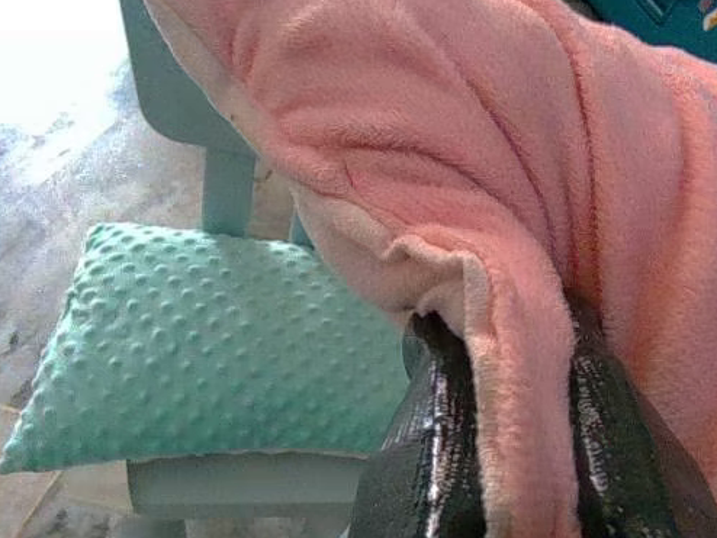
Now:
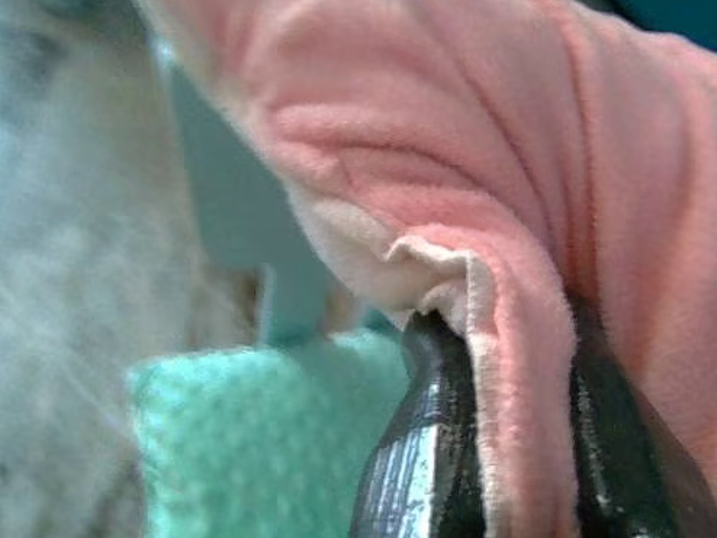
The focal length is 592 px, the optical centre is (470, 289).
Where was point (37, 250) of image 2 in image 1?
[104, 192]
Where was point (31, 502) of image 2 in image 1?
[23, 367]
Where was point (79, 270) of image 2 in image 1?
[129, 212]
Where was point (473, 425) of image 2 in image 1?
moved
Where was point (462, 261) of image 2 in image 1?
moved
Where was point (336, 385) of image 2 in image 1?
[238, 259]
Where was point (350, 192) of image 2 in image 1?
moved
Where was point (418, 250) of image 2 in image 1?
moved
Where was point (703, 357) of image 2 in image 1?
moved
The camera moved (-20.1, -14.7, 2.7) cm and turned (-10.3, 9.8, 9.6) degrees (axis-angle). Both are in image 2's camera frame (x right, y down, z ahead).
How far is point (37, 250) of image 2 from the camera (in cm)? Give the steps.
Same point in image 1: (104, 192)
Lens distortion: small
With the camera's turn undone = (104, 192) rotated by (10.3, -9.8, -9.6) degrees = (-98, 141)
Disparity in x = -98 - 37 = -135 px
Pixels from centre = -98 - 470 = -568 px
Depth = (focal length × move right - pixels from centre × move ahead) / disparity = (592 × (-20.1) - (-568) × 2.7) / (-135) = (-11899.2 - (-1533.6)) / (-135) = -10365.6 / (-135) = 76.8 cm
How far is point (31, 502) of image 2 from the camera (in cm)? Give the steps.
Same point in image 1: (23, 367)
Lens distortion: small
With the camera's turn undone = (23, 367) rotated by (10.3, -9.8, -9.6) degrees = (-135, 357)
Disparity in x = -135 - 31 = -166 px
Pixels from centre = -135 - 470 = -605 px
Depth = (focal length × move right - pixels from centre × move ahead) / disparity = (592 × (-20.1) - (-605) × 2.7) / (-166) = (-11899.2 - (-1633.5)) / (-166) = -10265.7 / (-166) = 61.8 cm
